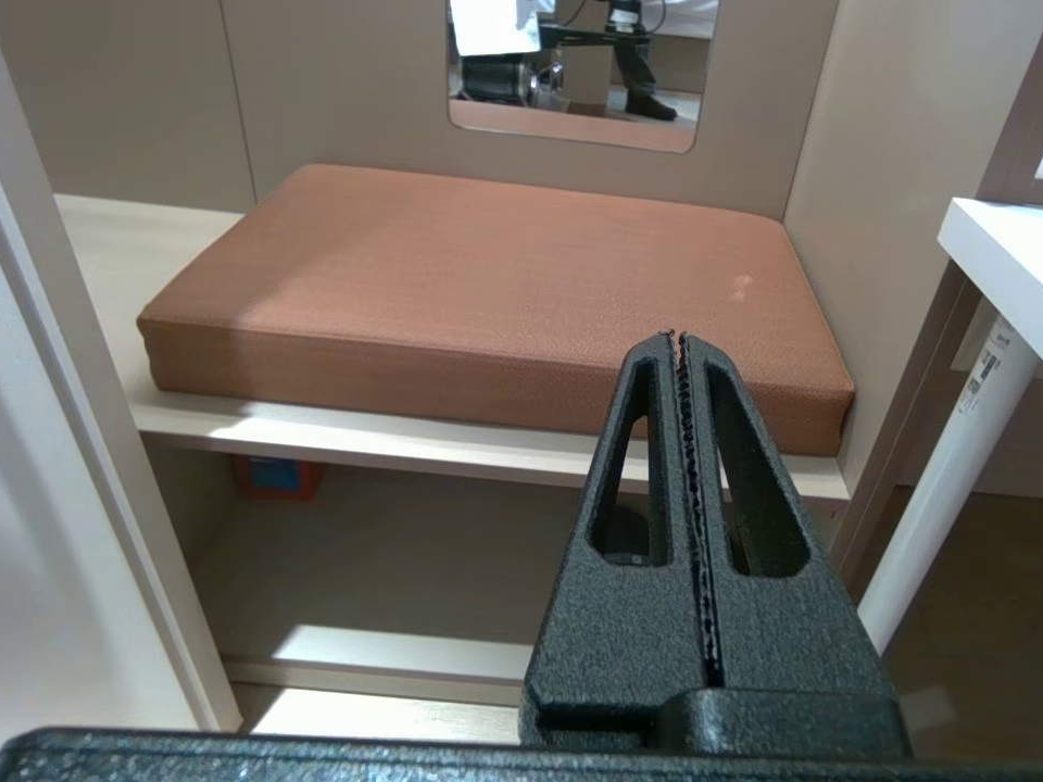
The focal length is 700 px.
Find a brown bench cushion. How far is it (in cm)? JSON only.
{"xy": [409, 294], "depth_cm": 70.4}
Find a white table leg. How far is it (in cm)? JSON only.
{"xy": [1002, 373], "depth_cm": 49.5}
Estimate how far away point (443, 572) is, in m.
0.98
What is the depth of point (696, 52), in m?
0.91
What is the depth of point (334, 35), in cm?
88.8
